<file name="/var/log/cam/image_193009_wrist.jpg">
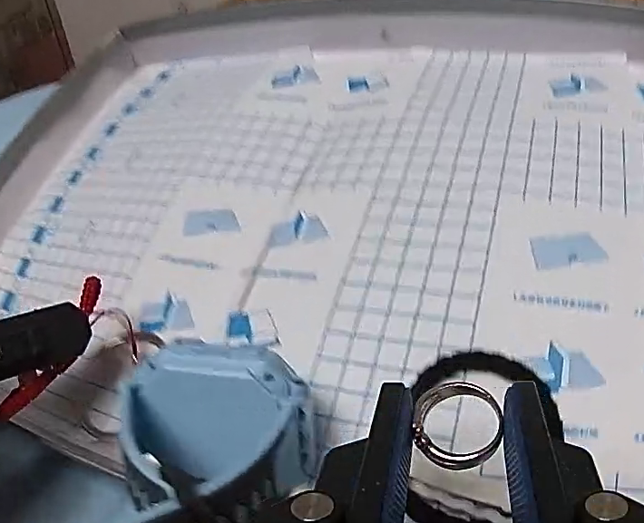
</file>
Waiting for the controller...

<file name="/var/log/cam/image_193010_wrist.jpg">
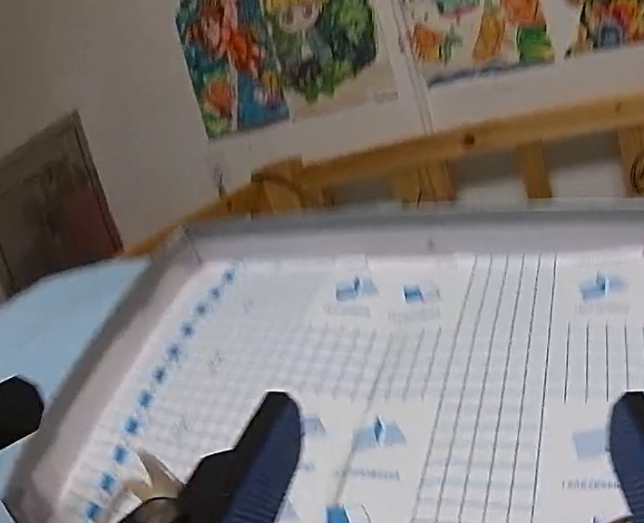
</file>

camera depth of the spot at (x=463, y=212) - 338 mm
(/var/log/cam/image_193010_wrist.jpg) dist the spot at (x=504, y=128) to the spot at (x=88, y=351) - 864 mm
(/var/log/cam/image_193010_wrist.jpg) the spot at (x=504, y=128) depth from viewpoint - 985 mm
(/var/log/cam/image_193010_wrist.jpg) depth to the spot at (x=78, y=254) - 1795 mm
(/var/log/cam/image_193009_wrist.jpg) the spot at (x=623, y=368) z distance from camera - 149 mm
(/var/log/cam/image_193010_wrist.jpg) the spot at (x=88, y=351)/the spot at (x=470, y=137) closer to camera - The spot at (x=88, y=351)
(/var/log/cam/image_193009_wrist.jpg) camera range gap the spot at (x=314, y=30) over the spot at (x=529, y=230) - 116 mm
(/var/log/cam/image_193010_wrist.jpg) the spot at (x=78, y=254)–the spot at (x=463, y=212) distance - 1729 mm
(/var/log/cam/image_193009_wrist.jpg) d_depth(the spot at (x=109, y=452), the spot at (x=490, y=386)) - 24 mm
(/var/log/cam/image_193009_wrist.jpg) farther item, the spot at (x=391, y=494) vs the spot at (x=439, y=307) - The spot at (x=439, y=307)
